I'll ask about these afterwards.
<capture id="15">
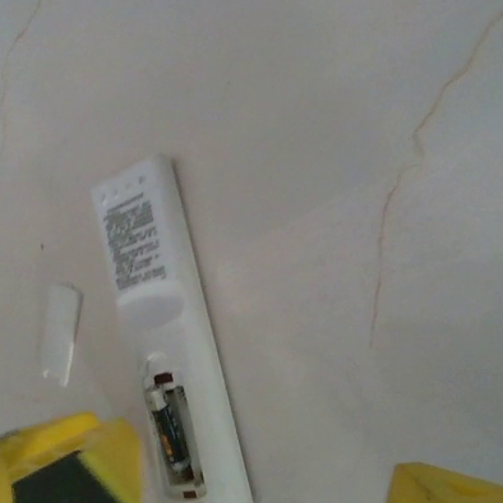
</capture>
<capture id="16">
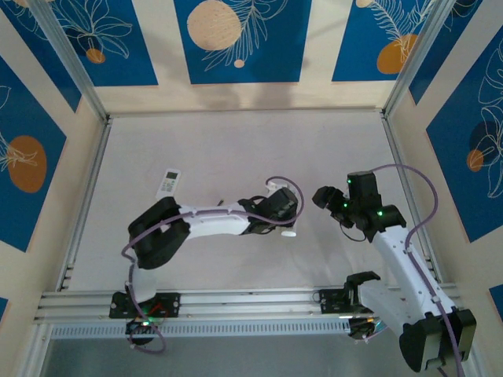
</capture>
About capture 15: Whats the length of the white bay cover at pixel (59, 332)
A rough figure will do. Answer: 6 cm
